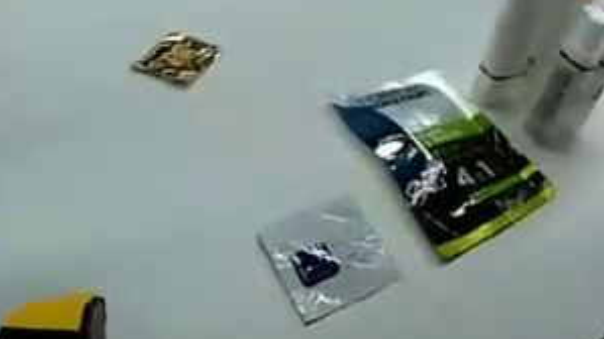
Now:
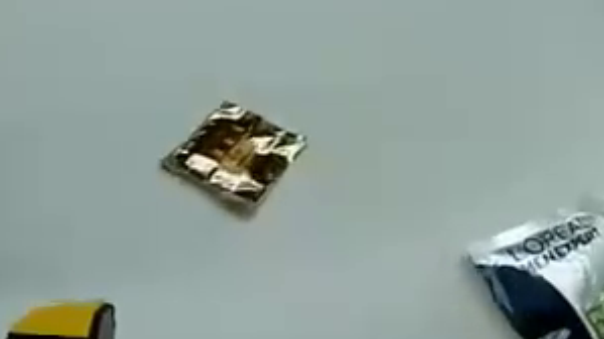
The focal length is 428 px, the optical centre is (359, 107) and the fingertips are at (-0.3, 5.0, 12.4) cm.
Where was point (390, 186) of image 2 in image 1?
[280, 72]
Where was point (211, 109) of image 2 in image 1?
[162, 37]
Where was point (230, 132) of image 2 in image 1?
[175, 48]
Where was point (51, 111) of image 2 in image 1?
[47, 48]
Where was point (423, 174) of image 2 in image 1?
[303, 65]
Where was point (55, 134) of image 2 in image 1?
[52, 60]
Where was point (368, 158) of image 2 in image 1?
[266, 58]
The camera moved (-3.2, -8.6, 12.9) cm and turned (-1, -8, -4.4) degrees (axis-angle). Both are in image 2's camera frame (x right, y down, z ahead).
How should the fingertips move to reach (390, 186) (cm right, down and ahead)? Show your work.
In image 1: (280, 72)
Lens distortion: small
With the camera's turn undone = (280, 72) rotated by (1, 8, 4.4) degrees = (344, 61)
Disparity in y = 61 - 186 = -125 px
Pixels from centre = 61 - 107 = -46 px
Depth = (focal length * move down - pixels from centre * move ahead) / disparity = (428 * (-8.6) - (-46) * 12.9) / (-125) = (-3680.8 - (-593.4)) / (-125) = -3087.4 / (-125) = 24.7 cm
Right of the camera = (x - centre x) * depth / focal length = (390 - 359) * 24.7 / 428 = 1.8 cm
Down from the camera = (y - centre y) * depth / focal length = (186 - 107) * 24.7 / 428 = 4.6 cm
Offset = (right, down, depth) - fingertips = (1.8, 4.6, 24.7) - (-0.3, 5.0, 12.4) = (2.1, -0.4, 12.3) cm
Between the fingers? no
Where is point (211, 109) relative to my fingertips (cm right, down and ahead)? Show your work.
In image 1: (162, 37)
Lens distortion: too large to triangulate
Estimated depth: about 26.4 cm
Right of the camera: about -9.5 cm
Down from the camera: about 0.2 cm
Offset = (right, down, depth) - fingertips = (-9.5, 0.2, 26.4) - (-0.3, 5.0, 12.4) = (-9.2, -4.8, 14.0) cm
Between the fingers? no
